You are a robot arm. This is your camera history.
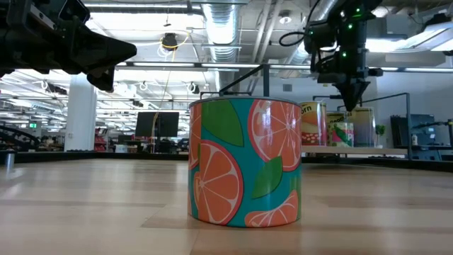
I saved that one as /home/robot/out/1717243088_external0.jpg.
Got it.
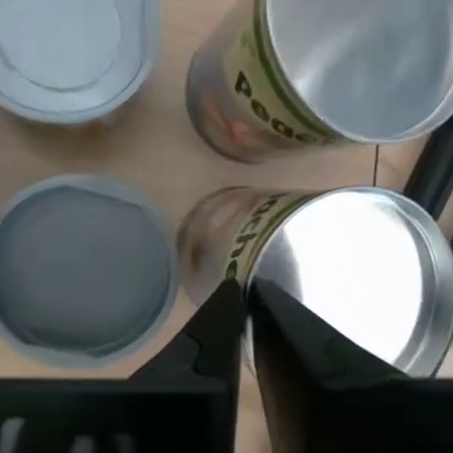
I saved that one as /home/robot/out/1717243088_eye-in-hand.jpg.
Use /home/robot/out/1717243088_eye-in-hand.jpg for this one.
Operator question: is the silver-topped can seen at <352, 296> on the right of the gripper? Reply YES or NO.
YES
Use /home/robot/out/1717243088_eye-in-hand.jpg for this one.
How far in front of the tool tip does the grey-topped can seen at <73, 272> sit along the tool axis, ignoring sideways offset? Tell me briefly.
Close to 3 centimetres.
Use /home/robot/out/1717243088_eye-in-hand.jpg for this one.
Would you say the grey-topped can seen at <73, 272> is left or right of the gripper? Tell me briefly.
Left, no doubt.
